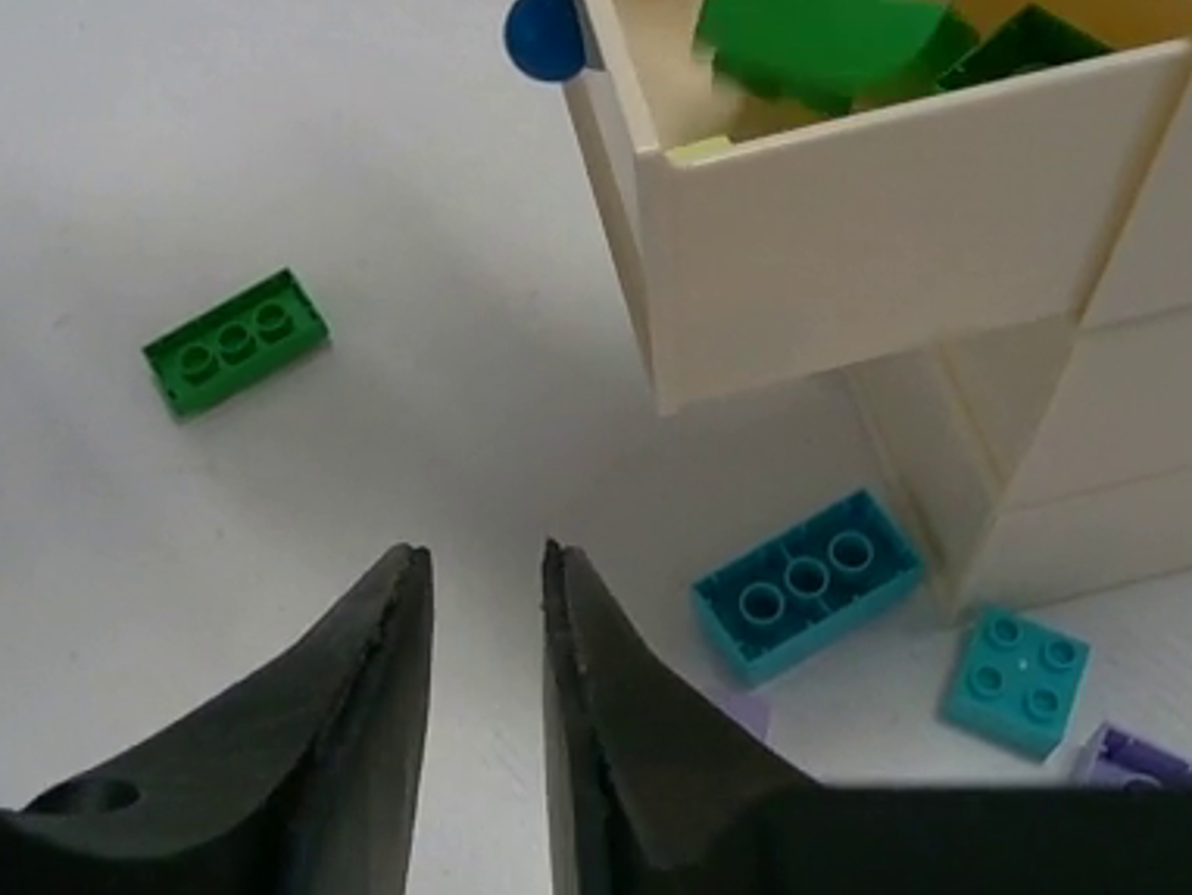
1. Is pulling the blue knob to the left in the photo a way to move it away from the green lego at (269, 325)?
No
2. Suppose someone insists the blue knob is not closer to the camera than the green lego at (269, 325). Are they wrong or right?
Wrong
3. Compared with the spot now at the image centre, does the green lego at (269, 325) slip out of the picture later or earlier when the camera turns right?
Earlier
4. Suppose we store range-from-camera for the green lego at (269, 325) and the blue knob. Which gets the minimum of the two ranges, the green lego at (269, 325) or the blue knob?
The blue knob
